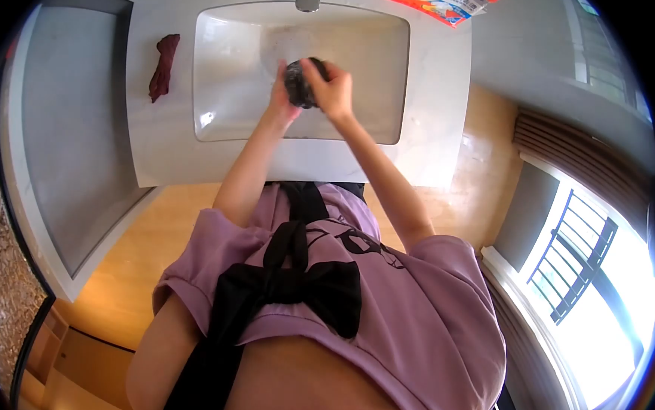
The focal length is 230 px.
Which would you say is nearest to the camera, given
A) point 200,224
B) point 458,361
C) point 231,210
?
point 458,361

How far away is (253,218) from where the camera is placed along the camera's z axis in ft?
1.30

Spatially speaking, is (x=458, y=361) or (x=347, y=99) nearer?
(x=458, y=361)

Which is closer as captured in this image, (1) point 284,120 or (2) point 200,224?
(2) point 200,224

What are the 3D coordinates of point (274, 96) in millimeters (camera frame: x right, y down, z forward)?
(-90, -194, 368)

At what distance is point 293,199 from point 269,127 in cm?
14.0

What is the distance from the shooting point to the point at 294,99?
37.8 centimetres

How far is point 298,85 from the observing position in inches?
14.15

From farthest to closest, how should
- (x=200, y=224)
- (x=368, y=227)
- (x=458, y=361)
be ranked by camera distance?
(x=368, y=227) → (x=200, y=224) → (x=458, y=361)

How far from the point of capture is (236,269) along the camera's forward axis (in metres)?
0.17

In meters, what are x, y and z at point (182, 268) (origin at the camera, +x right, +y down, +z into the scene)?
(-0.144, 0.061, 0.191)

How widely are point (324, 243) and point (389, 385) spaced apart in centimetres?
15.9

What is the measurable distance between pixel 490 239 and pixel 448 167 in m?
1.85

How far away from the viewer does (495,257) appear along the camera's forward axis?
1.71 metres

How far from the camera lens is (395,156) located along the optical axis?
0.49m

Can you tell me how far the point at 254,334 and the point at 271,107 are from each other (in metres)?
0.35

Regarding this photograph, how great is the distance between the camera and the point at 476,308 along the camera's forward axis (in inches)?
7.25

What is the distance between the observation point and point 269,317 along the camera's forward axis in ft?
0.54

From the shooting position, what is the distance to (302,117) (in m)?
0.52

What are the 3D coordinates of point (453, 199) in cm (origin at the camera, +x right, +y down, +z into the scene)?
(93.6, -6.0, 153.5)

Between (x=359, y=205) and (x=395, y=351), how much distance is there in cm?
37.6

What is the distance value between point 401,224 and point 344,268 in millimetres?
188

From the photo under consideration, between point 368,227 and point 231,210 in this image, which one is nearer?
point 231,210
